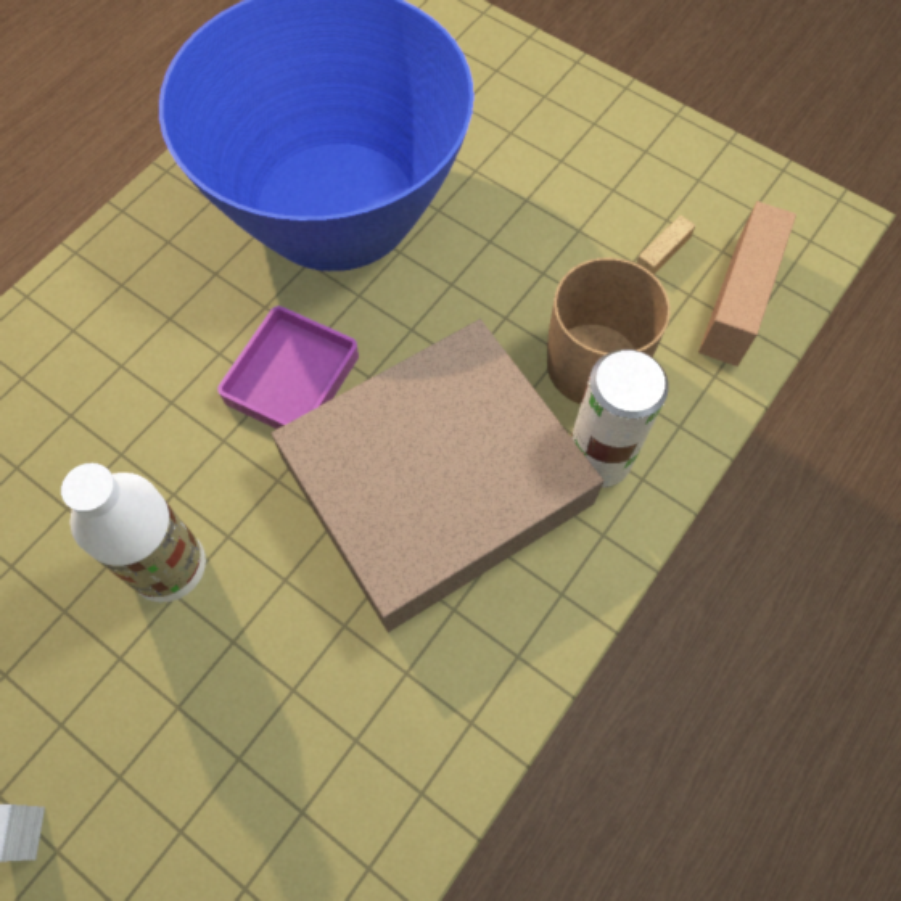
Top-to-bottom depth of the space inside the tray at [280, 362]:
16 millimetres
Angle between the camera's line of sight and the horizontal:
66°
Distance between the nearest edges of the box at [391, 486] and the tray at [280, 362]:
5 millimetres
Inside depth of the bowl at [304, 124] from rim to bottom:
130 millimetres
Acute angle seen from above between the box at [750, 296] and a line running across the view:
67°
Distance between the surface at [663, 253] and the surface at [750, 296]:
95 millimetres
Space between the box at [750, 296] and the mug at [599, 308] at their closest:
48 millimetres
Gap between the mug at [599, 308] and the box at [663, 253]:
63 millimetres
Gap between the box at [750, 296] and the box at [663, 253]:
40 millimetres
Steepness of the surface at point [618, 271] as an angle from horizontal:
90°
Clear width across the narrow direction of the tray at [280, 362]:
76 millimetres
